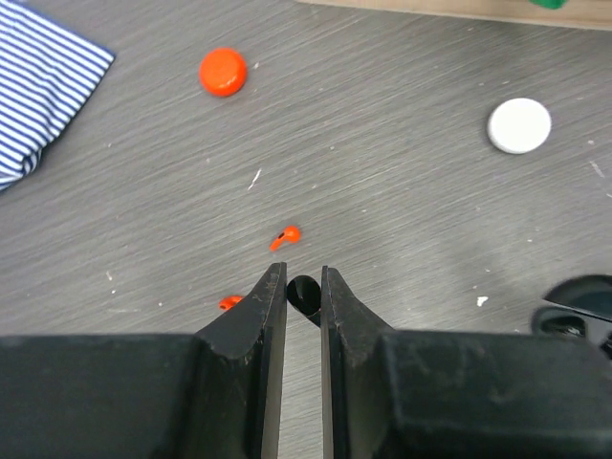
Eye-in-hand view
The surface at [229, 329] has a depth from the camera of 84 millimeters.
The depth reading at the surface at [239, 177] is 382 millimeters.
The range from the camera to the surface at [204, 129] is 395 millimeters.
